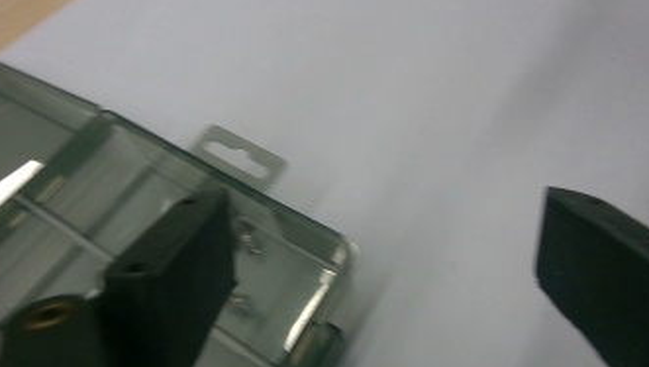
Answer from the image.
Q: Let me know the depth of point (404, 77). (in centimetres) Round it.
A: Somewhere near 24 centimetres.
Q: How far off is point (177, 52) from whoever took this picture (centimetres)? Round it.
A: About 27 centimetres from the camera.
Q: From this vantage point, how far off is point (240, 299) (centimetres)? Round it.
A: Estimated at 18 centimetres.
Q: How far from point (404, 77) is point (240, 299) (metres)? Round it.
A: Somewhere around 0.15 metres.
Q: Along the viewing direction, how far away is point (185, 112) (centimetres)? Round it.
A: 24 centimetres from the camera.
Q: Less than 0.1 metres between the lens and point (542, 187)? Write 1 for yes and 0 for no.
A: 0
